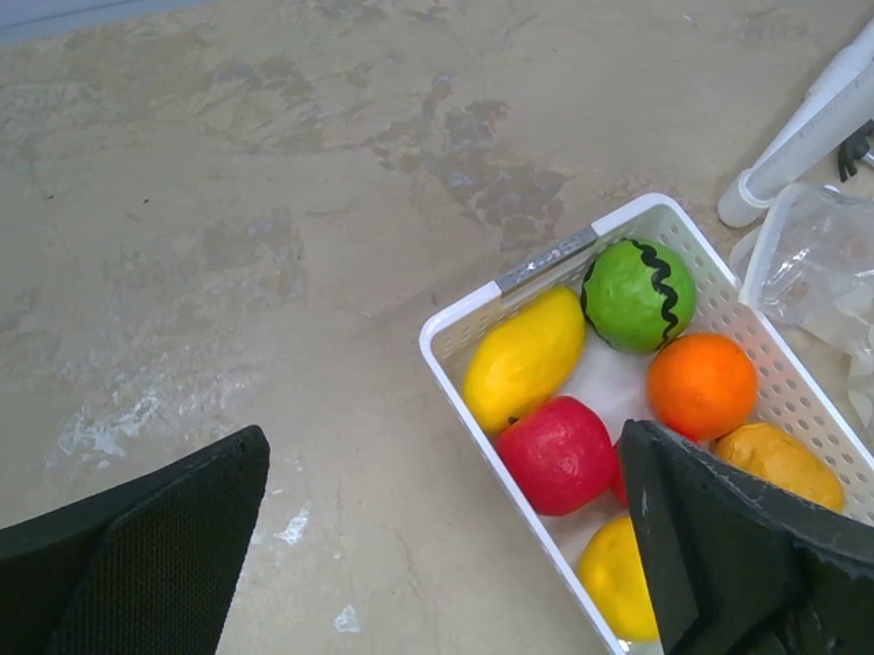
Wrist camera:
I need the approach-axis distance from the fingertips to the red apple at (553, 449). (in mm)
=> Around 106 mm to go.
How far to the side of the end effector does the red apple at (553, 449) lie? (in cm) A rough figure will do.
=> 5 cm to the right, more or less.
